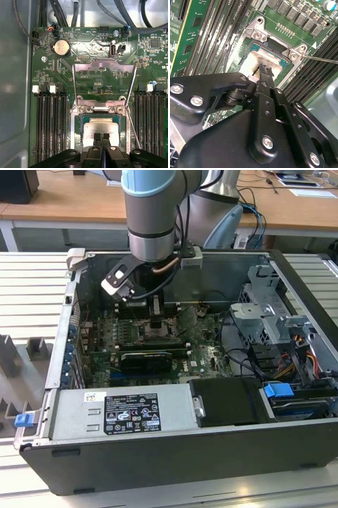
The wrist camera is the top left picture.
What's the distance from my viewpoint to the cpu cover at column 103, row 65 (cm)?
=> It's roughly 17 centimetres from the lens.
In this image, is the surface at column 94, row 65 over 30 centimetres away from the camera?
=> no
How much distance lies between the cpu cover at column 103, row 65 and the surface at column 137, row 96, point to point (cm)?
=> My estimate is 6 centimetres.
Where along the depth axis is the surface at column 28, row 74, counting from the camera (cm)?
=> Close to 18 centimetres.
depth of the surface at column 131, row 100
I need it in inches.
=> The surface at column 131, row 100 sits about 7 inches away.
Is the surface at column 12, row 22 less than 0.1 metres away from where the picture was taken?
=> no
